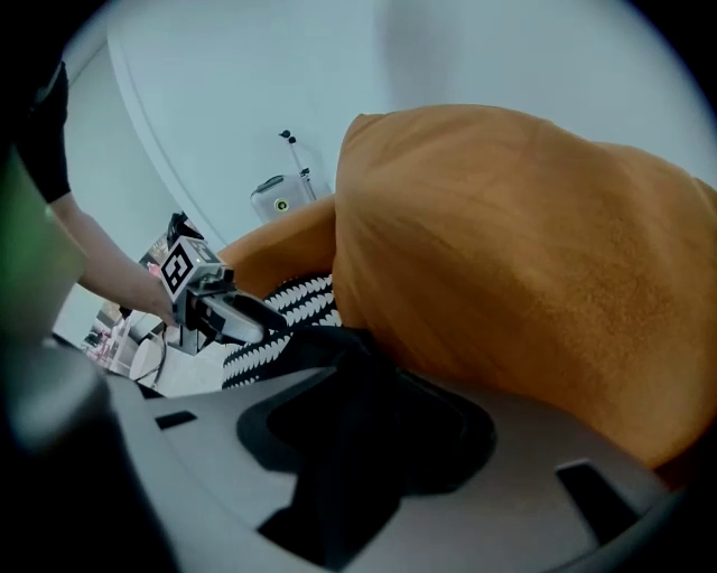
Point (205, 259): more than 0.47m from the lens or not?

Nope.

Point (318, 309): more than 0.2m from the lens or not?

Yep.

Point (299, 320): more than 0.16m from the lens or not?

Yep.

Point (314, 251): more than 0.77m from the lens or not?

Nope.

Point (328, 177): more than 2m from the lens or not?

Nope.

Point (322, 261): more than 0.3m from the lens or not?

Yep.

